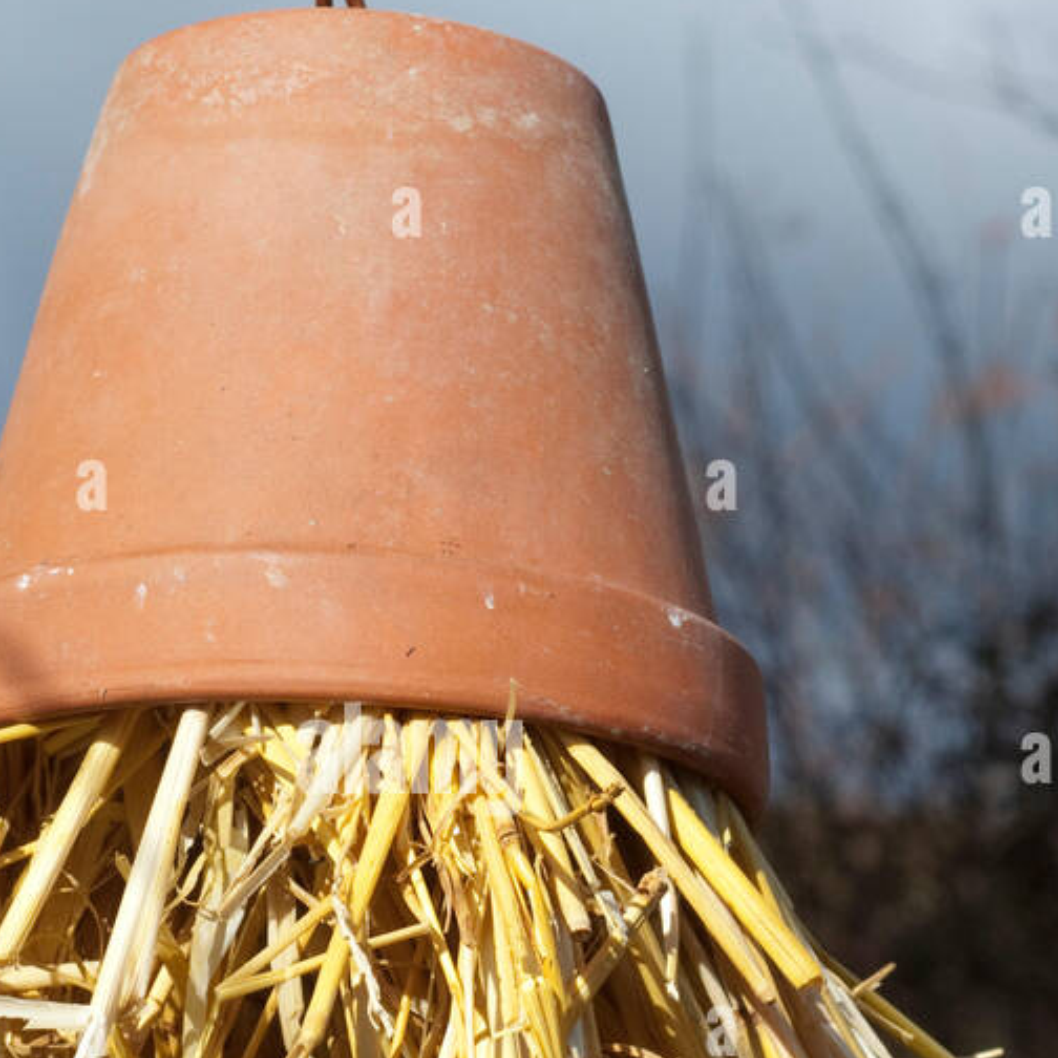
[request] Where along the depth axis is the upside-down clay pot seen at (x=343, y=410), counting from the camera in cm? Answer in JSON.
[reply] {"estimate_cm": 50.7}
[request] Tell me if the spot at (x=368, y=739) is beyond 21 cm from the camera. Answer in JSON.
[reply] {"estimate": true}
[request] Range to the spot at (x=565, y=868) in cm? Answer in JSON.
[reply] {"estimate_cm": 49.5}
